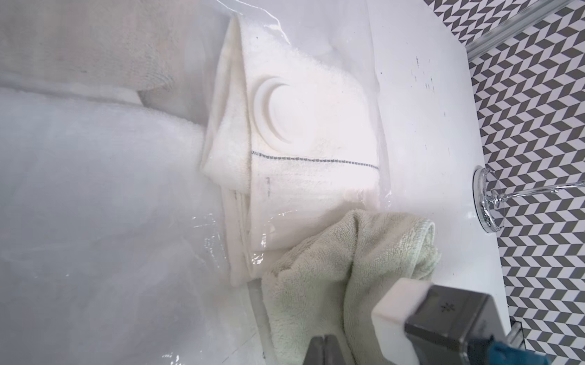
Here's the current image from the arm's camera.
Distance of pixel (479, 160) from the lens in cm?
Answer:
about 57.7 cm
If I'm looking through this camera, how far away is pixel (43, 26) in cm?
Answer:
about 13.4 cm
Determine whether pixel (466, 27) or pixel (271, 129) is closer to the camera.
Answer:
pixel (271, 129)
